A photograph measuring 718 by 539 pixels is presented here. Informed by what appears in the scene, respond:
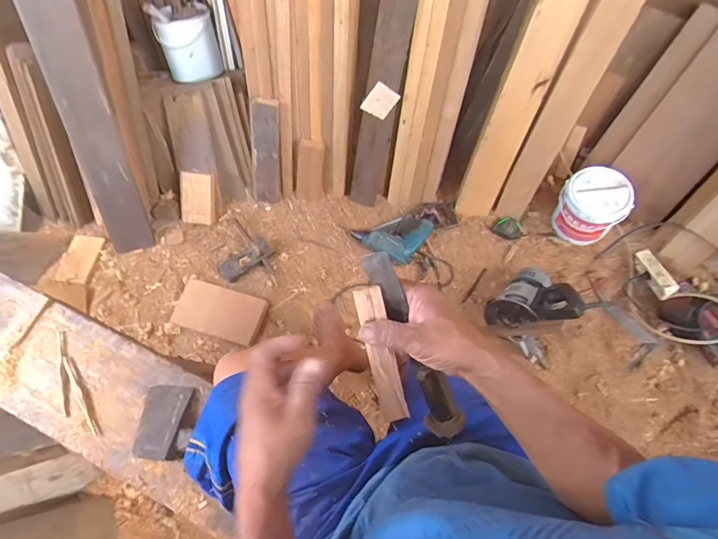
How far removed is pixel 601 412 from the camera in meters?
1.28

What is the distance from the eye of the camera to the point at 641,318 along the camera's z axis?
4.292 feet

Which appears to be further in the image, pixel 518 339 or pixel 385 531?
pixel 518 339

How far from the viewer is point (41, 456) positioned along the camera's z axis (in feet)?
3.49

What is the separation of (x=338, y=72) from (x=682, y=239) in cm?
117.9

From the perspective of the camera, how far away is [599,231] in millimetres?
1411

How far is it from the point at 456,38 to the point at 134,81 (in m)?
0.90

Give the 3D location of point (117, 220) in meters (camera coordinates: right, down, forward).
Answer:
(-0.732, -0.148, 1.324)

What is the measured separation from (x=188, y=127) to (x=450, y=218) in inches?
34.83

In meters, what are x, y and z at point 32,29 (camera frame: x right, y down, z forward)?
(-0.751, -0.553, 1.000)

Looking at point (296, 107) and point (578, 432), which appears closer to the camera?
point (578, 432)

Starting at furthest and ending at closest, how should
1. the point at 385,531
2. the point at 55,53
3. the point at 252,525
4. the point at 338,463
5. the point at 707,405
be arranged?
the point at 707,405, the point at 55,53, the point at 338,463, the point at 385,531, the point at 252,525

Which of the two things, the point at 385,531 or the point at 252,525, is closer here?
the point at 252,525

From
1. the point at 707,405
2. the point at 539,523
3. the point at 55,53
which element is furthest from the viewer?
the point at 707,405

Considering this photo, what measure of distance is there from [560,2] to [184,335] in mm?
1319

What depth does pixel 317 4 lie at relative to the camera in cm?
103.7

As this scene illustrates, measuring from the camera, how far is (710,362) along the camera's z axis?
1281 millimetres

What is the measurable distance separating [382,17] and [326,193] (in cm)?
59.8

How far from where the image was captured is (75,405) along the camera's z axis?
0.72m

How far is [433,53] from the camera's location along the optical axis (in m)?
1.08

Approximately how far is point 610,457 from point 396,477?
22.7 centimetres

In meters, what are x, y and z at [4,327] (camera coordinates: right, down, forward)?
(-0.636, 0.104, 0.785)

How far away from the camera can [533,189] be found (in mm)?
1439
